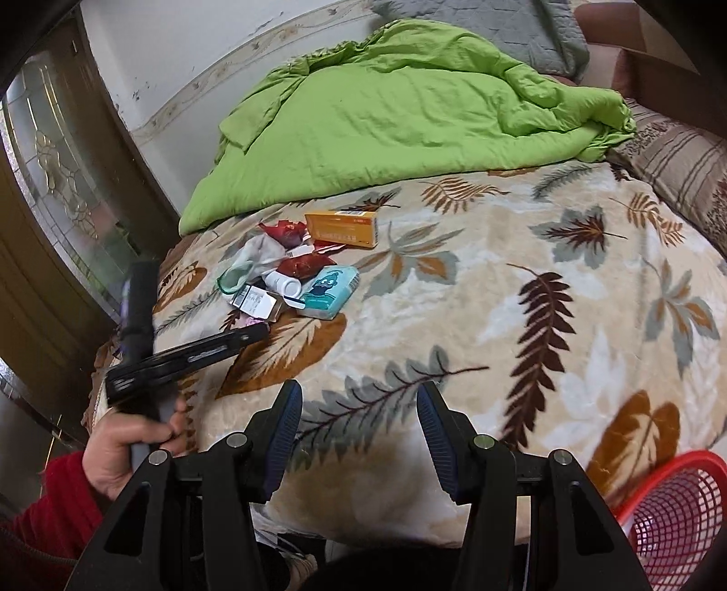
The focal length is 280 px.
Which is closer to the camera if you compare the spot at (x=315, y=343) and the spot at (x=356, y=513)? The spot at (x=356, y=513)
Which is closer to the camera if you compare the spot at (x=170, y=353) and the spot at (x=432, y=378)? The spot at (x=170, y=353)
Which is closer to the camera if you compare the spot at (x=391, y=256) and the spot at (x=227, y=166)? The spot at (x=391, y=256)
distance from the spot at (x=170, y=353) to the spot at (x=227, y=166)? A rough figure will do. Around 68 centimetres
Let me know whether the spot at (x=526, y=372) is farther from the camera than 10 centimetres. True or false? True
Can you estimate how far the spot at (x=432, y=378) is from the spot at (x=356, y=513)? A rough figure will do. Around 13 centimetres
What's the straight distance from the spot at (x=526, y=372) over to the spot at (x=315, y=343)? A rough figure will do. Around 21 centimetres
